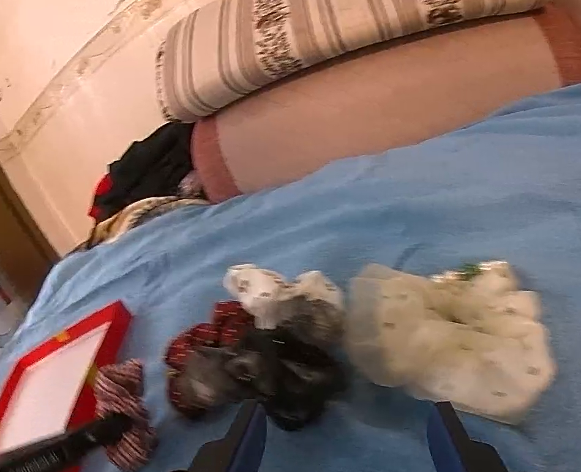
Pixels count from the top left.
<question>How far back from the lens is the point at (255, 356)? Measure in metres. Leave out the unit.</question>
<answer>0.166</answer>
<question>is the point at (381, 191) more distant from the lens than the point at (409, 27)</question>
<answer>No</answer>
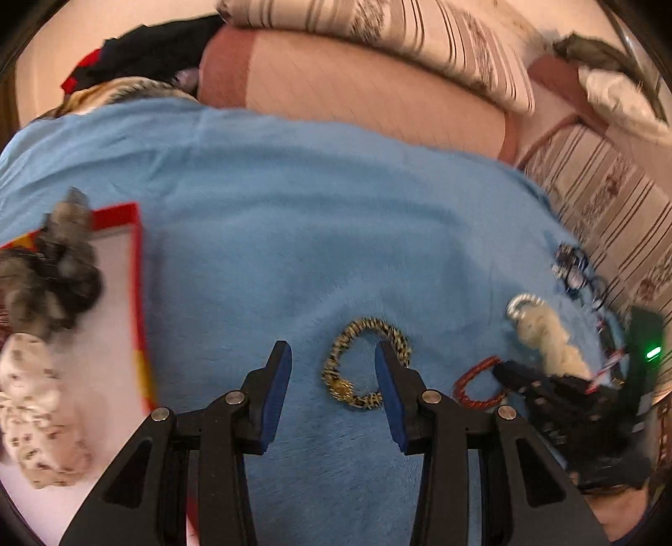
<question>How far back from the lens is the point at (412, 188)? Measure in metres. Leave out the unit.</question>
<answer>0.301</answer>
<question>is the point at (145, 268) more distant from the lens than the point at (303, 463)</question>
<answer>Yes</answer>
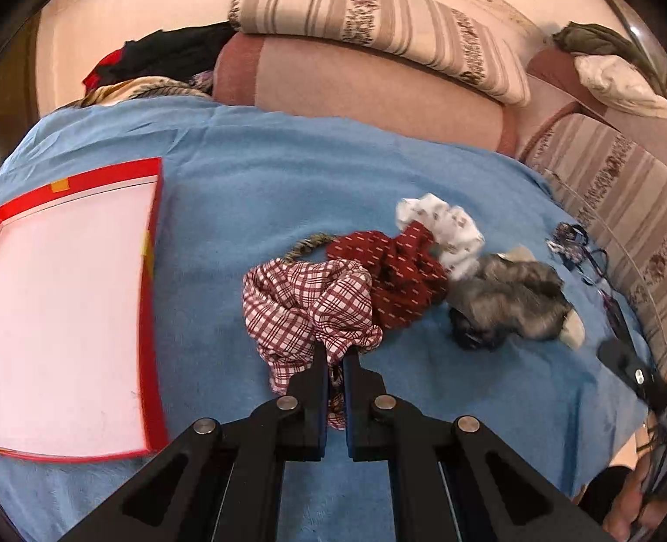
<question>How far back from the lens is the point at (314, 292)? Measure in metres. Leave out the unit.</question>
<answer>0.115</answer>
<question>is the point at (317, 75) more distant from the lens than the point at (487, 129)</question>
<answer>No</answer>
